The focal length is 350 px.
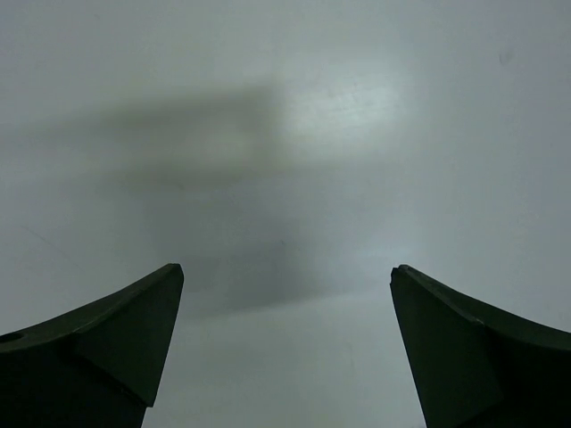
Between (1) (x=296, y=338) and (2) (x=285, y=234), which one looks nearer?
(2) (x=285, y=234)

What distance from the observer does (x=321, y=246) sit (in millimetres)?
246

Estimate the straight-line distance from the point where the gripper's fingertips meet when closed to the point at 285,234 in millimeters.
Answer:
93

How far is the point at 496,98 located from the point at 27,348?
0.866 ft

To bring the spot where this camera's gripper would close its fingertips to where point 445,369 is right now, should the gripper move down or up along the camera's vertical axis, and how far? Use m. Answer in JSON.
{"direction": "down", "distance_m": 0.021}

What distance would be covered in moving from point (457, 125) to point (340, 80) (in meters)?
0.08

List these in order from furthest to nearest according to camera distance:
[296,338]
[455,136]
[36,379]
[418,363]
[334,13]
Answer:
[296,338], [455,136], [334,13], [418,363], [36,379]

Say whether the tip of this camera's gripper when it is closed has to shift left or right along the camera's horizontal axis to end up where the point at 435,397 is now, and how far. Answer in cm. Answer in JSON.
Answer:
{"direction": "right", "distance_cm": 4.6}

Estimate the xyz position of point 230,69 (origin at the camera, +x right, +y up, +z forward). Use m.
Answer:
(-0.037, 0.089, 0.209)

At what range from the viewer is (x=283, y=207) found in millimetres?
235

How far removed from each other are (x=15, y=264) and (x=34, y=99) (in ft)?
0.36

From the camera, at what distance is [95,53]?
0.20 meters

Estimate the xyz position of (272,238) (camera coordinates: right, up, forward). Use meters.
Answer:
(-0.013, -0.014, 0.241)

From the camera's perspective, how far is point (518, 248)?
26.0 centimetres

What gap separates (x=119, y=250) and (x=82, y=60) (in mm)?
118

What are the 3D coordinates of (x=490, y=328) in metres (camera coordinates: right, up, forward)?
(0.045, -0.025, 0.078)

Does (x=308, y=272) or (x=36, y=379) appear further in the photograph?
(x=308, y=272)

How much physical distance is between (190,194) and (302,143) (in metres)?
0.08

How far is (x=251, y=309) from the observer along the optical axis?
10.05 inches

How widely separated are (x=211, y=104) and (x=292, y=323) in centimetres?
16.3

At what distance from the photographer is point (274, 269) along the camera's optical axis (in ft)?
0.81

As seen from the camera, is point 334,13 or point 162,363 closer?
point 162,363

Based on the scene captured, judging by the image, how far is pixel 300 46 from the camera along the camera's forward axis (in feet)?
0.68

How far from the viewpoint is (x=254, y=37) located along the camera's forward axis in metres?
0.20

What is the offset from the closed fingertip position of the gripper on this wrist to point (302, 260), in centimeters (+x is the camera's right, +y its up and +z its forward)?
(1.0, -0.8, 9.9)

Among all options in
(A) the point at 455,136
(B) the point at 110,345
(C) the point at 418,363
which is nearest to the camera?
(B) the point at 110,345

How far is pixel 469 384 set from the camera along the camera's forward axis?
85 mm
